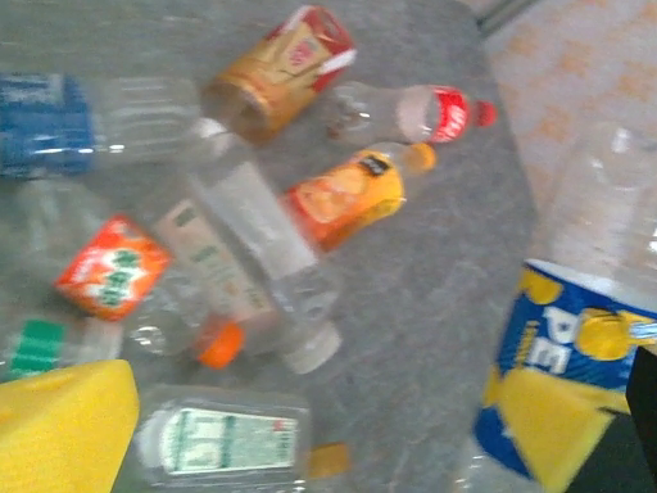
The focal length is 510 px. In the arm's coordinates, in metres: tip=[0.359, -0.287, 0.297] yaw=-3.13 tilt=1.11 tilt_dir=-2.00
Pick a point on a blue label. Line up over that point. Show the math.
Blue label: pixel (44, 121)
Where the gripper would land: (67, 428)
Offset right in the image ≈ -0.062 m
Offset up in the image ≈ 0.153 m
Image right, in the arm's axes = (cos(yaw), sin(yaw)) = (cos(-3.13), sin(-3.13)) = (-1.000, -0.012)
Image up, in the arm's axes = (-sin(yaw), cos(yaw)) = (0.012, -1.000)
Move = offset right × image right + offset up × image up = -0.062 × (-1.000, -0.012) + 0.153 × (0.012, -1.000) = (0.064, -0.152) m
Goal = tip + move = (0.359, -0.287) + (0.064, -0.152) = (0.423, -0.439) m
Distance to move = √(0.064² + (-0.152)²) = 0.165 m
Lined up to begin with (within 0.02 m)? 0.165 ≥ 0.02, so no
